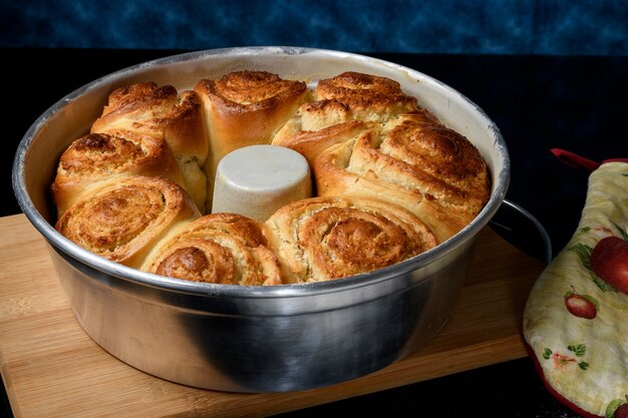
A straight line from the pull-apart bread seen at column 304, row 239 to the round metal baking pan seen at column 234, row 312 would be 2.6 in long.
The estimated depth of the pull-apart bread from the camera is 24.0 in.
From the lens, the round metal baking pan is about 22.3 in away.
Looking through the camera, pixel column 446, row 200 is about 25.5 in away.
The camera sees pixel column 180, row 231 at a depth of 24.3 in.
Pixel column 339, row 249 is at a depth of 23.7 in.
